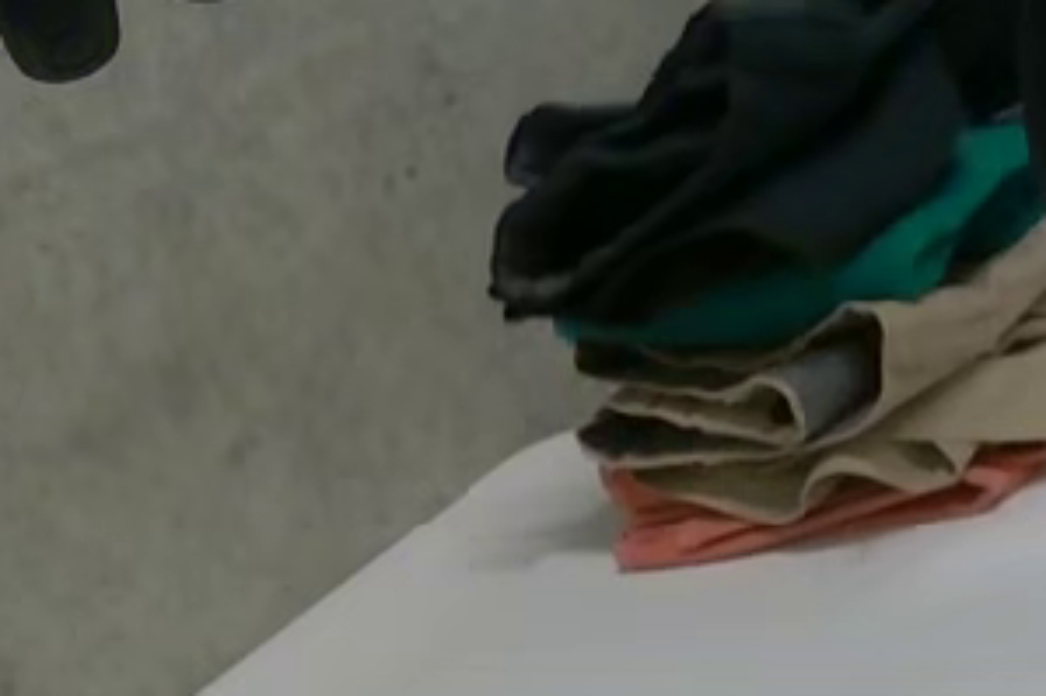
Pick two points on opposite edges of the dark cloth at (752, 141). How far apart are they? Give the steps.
True size ≈ 19.4 cm
Endpoints: (507, 209), (956, 85)
Size in the image = √((956 - 507)² + (209 - 85)²) = 466 px
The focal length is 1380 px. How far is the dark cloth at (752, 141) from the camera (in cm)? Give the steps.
Depth = focal length × true size / size in the image = 1380 × 19.4 / 466 = 57.5 cm
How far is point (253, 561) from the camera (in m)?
0.838
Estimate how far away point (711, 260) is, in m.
0.577
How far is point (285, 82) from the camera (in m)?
0.889
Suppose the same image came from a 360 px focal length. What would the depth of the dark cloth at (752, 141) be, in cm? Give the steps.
Depth = focal length × true size / size in the image = 360 × 19.4 / 466 = 15.0 cm
